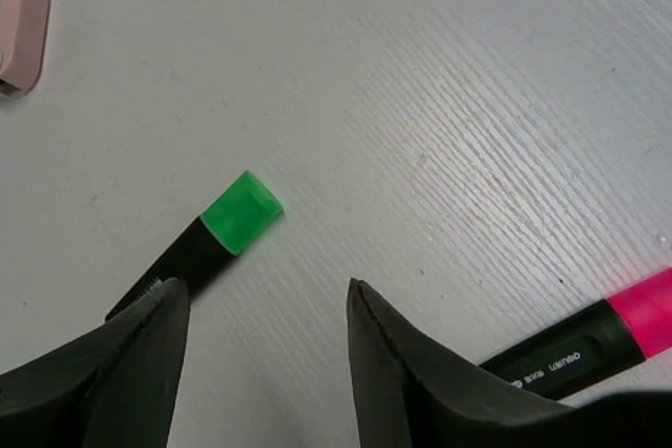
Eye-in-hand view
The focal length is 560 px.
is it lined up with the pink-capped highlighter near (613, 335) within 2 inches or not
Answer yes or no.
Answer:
no
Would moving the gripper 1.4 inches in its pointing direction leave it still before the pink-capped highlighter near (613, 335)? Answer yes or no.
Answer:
no
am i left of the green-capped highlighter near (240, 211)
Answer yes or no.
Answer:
no
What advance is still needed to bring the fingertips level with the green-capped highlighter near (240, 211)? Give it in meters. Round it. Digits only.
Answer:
0.09
